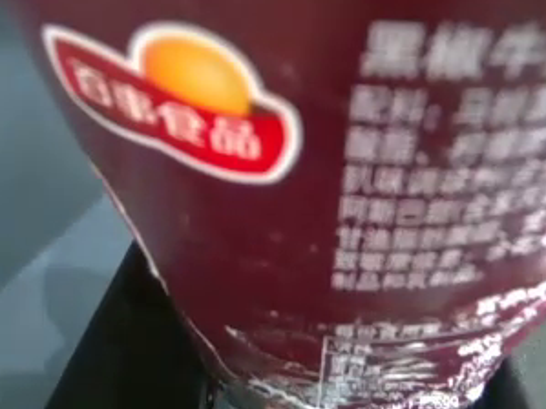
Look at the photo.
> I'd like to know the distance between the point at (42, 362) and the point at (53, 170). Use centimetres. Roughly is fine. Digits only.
10
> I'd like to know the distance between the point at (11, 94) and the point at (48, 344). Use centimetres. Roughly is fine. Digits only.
15
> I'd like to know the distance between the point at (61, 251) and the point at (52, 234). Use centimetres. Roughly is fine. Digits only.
1
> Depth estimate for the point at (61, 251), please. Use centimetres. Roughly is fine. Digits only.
26
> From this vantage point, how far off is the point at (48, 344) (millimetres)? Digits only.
233
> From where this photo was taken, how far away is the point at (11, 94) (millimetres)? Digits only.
318
